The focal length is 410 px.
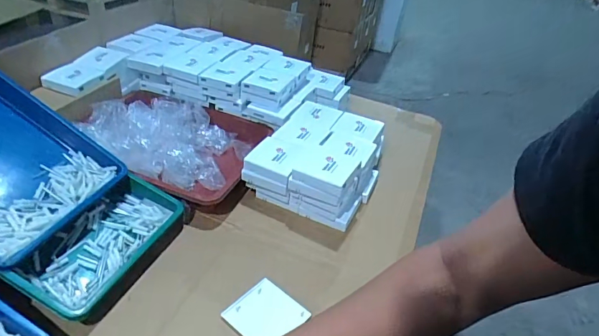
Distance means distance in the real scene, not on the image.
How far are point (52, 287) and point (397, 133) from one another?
78.7 centimetres

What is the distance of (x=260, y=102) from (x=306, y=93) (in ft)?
0.388

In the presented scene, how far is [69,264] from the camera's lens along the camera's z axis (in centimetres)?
54.6

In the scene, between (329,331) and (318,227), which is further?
(318,227)

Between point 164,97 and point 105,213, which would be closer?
point 105,213

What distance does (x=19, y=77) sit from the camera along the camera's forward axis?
0.723 metres

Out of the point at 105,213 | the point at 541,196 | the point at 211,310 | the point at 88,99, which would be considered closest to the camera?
the point at 541,196

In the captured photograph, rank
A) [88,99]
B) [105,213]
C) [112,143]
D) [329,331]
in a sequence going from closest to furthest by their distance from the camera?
1. [329,331]
2. [105,213]
3. [112,143]
4. [88,99]

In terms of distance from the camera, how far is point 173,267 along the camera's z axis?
57.6 centimetres

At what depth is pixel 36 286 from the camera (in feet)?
1.624

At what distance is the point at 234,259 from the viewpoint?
62.1 cm

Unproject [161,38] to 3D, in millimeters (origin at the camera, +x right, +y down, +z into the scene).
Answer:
(-315, -297, 921)

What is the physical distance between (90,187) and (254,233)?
263 mm

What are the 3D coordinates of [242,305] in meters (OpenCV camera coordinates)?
(-0.076, 0.184, 0.548)

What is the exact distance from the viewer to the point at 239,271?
0.610 m

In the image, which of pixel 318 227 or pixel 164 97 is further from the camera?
pixel 164 97

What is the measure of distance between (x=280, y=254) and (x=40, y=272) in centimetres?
33.5

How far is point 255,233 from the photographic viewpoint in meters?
0.666

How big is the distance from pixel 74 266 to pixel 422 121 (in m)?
0.832

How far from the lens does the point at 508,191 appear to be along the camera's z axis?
2185mm

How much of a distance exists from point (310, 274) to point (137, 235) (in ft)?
0.884

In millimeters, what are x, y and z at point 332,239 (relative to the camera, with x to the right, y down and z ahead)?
(53, 117, 682)

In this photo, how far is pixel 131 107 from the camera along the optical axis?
0.754 metres
